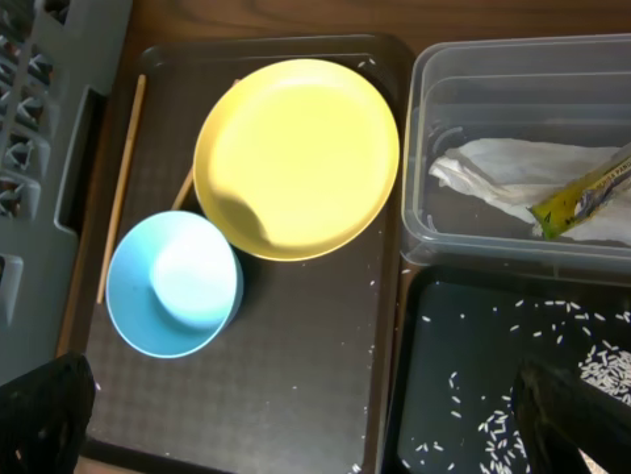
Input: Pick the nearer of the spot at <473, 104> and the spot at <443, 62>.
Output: the spot at <443, 62>
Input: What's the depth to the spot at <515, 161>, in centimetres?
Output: approximately 33.1 cm
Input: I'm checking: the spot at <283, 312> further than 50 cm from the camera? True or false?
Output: false
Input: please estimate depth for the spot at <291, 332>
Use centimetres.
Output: approximately 36.5 cm
